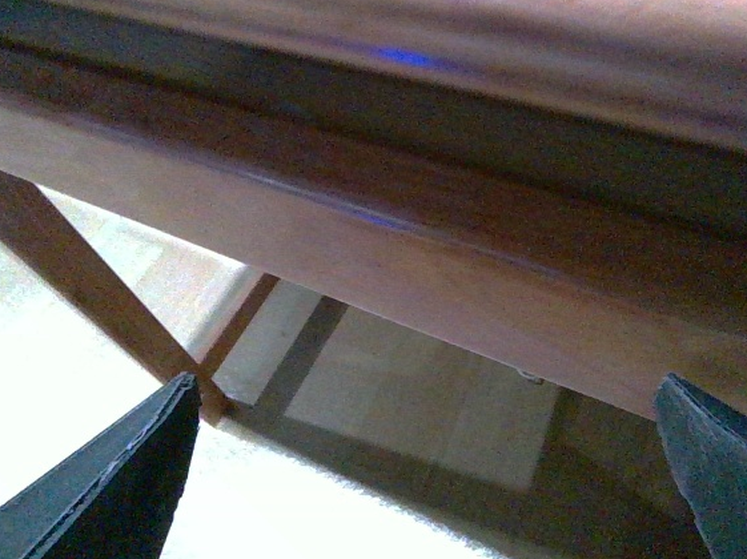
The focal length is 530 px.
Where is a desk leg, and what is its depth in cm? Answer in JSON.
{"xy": [8, 206], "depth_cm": 42.7}
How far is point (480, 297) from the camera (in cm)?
11.5
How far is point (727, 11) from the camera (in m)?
0.062
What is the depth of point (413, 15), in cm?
7.8
